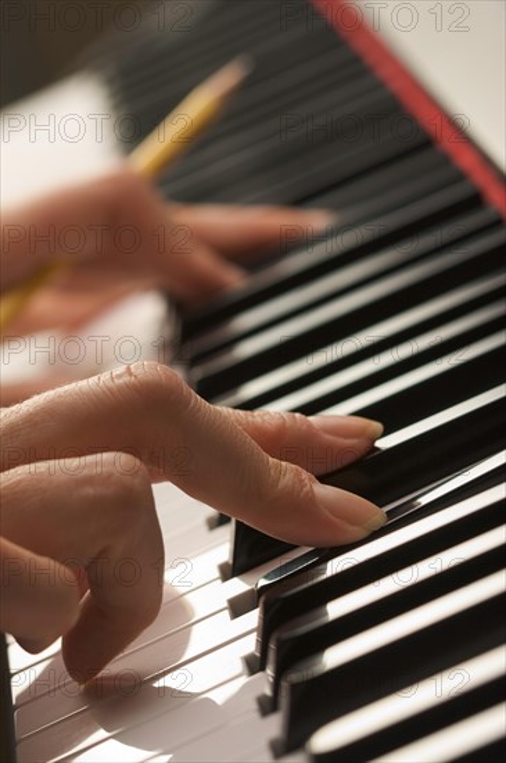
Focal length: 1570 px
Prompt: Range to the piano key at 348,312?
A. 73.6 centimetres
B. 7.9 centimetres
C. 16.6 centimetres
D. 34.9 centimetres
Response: D

